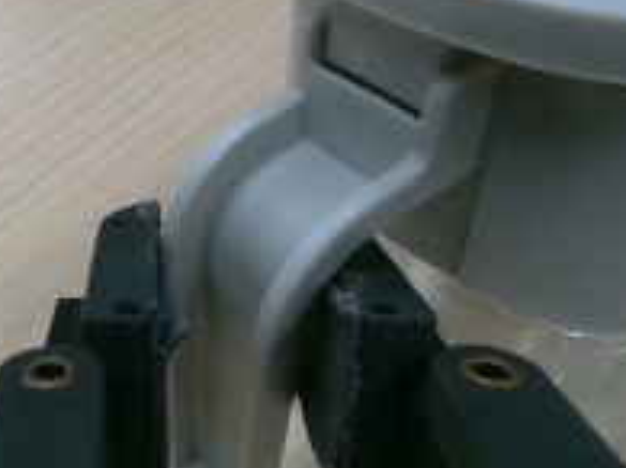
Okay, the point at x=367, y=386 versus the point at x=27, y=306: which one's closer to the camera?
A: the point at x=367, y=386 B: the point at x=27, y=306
A
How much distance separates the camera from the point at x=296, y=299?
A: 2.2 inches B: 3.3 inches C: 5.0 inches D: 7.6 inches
B
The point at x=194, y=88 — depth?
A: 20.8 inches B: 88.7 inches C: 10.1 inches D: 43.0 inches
C
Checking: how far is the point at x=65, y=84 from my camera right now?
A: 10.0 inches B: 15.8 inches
A
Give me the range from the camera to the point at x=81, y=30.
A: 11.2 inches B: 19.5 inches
A
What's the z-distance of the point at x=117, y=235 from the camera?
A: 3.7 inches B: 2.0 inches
A
